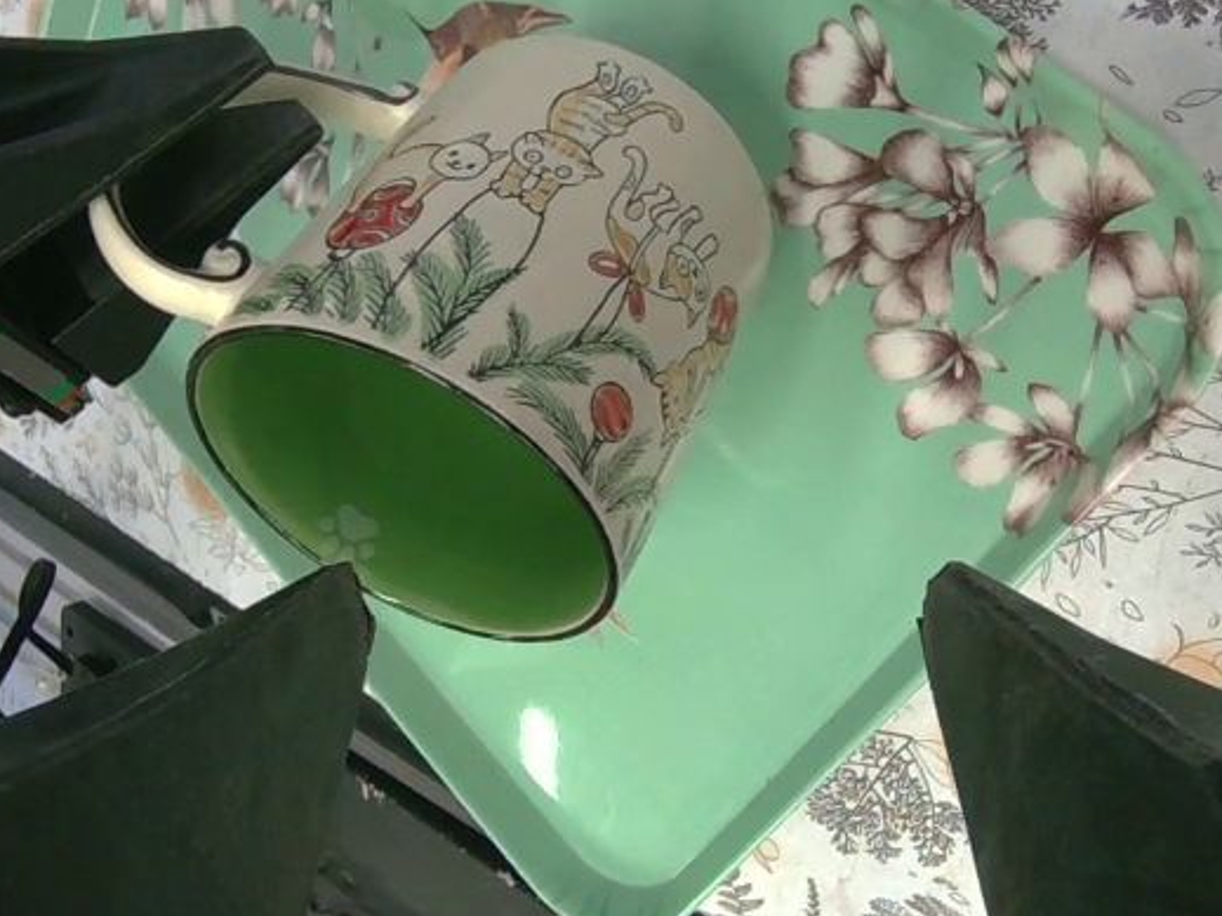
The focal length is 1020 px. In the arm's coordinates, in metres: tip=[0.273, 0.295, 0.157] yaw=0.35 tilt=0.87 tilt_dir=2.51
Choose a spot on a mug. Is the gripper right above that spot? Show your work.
Mug: at (453, 373)
Where the gripper would land: (953, 440)
Gap right in the image ≈ -0.049 m
Gap up in the image ≈ 0.026 m
Image right, in the arm's axes = (cos(yaw), sin(yaw)) = (cos(0.35), sin(0.35)) = (0.939, 0.343)
Image up, in the arm's axes = (-sin(yaw), cos(yaw)) = (-0.343, 0.939)
Move = gap right · image right + gap up · image up = -0.049 · (0.939, 0.343) + 0.026 · (-0.343, 0.939) = (-0.055, 0.008) m
Target = tip + move = (0.273, 0.295) + (-0.055, 0.008) = (0.218, 0.303) m
Distance to move = √((-0.055)² + 0.008²) = 0.056 m
Lined up (within 0.02 m)? 0.056 ≥ 0.02, so no
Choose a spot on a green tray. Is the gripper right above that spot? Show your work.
Green tray: at (627, 745)
Where the gripper would land: (953, 440)
Gap right in the image ≈ -0.106 m
Gap up in the image ≈ -0.116 m
Image right, in the arm's axes = (cos(yaw), sin(yaw)) = (cos(0.35), sin(0.35)) = (0.939, 0.343)
Image up, in the arm's axes = (-sin(yaw), cos(yaw)) = (-0.343, 0.939)
Move = gap right · image right + gap up · image up = -0.106 · (0.939, 0.343) + (-0.116) · (-0.343, 0.939) = (-0.060, -0.145) m
Target = tip + move = (0.273, 0.295) + (-0.060, -0.145) = (0.213, 0.150) m
Distance to move = √((-0.060)² + (-0.145)²) = 0.157 m
Lined up (within 0.02 m)? 0.157 ≥ 0.02, so no
